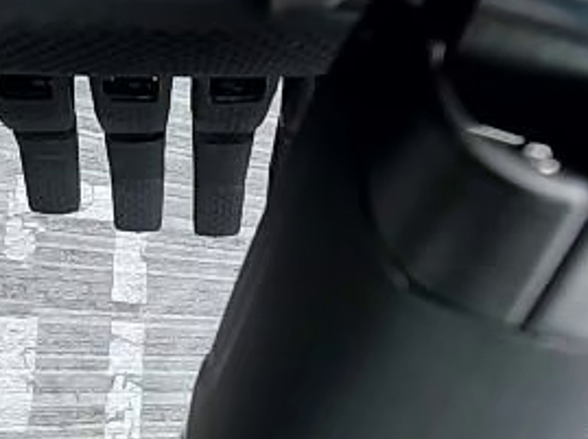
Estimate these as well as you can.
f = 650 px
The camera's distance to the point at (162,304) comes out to twenty-eight inches.
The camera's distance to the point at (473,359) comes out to two inches.
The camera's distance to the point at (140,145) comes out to six inches.
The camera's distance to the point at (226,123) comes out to five inches.
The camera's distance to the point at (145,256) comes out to twenty-seven inches.
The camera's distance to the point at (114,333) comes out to twenty-six inches.
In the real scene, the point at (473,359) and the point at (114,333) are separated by twenty-five inches, point to point.
